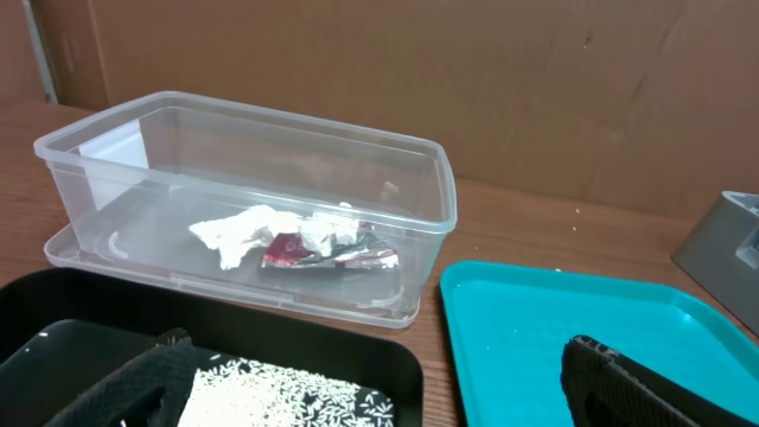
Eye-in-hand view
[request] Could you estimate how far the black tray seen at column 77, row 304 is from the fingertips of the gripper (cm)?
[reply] 27.3
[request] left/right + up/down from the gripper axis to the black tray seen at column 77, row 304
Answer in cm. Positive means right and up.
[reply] (-21.2, -10.1)
